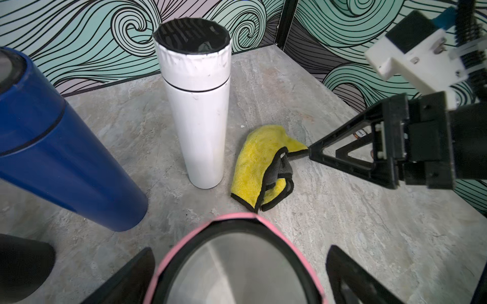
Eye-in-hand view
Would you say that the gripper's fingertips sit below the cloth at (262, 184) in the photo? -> yes
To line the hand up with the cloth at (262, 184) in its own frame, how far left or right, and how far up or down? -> right by 3.8 centimeters / down by 8.2 centimeters
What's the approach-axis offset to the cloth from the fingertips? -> 17.3 centimeters
